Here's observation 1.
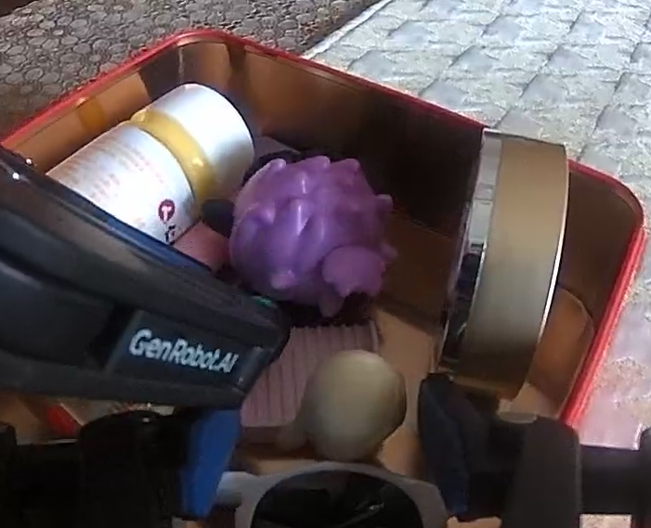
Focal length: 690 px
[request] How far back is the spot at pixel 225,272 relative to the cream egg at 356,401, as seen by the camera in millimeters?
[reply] It's 79mm deeper.
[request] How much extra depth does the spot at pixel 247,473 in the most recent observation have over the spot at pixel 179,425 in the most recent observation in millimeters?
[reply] Roughly 61mm.
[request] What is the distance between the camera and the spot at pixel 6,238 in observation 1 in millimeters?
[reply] That's 70mm.
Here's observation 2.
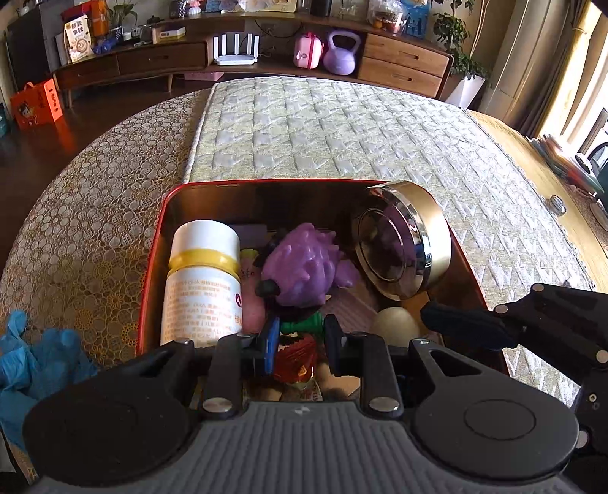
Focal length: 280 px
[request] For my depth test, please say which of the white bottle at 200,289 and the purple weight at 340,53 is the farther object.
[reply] the purple weight
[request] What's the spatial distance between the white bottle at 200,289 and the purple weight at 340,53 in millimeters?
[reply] They're about 1572mm apart.
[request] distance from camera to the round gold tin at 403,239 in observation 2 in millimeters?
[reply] Estimated at 151mm.
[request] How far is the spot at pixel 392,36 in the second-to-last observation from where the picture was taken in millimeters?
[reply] 384mm, roughly.
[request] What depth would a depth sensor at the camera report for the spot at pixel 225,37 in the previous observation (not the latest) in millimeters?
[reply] Roughly 252mm from the viewpoint.
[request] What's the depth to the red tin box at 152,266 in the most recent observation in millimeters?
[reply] The depth is 131mm.
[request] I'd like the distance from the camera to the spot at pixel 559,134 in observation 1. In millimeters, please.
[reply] Close to 325mm.
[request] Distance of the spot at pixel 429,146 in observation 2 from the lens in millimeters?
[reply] 356mm.
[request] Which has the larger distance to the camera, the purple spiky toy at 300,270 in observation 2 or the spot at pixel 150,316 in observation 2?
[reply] I think the purple spiky toy at 300,270 in observation 2.
